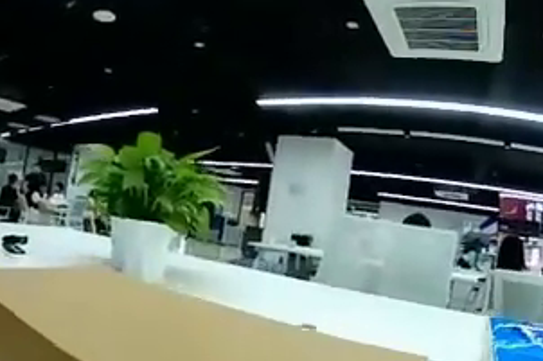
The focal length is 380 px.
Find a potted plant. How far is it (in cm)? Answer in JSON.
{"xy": [153, 193], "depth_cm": 83.0}
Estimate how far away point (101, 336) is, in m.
0.167
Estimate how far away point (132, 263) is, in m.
0.861
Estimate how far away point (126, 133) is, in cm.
517.6
